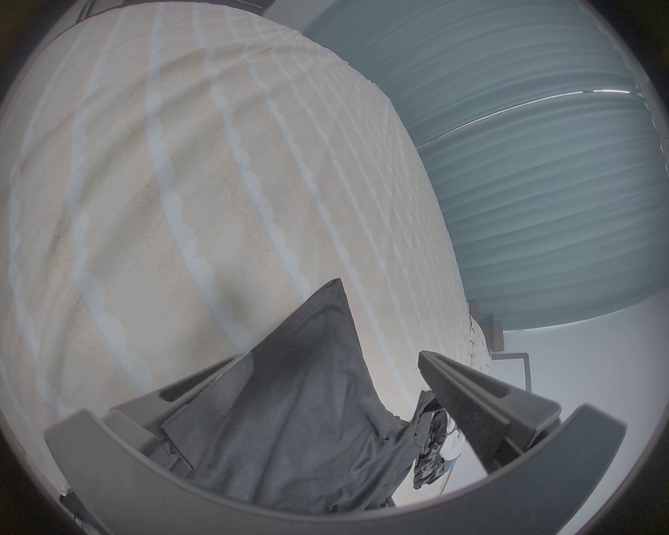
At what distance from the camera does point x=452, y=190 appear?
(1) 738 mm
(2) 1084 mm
2
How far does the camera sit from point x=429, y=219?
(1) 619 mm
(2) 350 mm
1
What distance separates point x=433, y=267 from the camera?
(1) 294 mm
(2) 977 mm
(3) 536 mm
3
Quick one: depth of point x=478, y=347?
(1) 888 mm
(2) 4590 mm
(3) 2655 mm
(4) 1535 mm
1
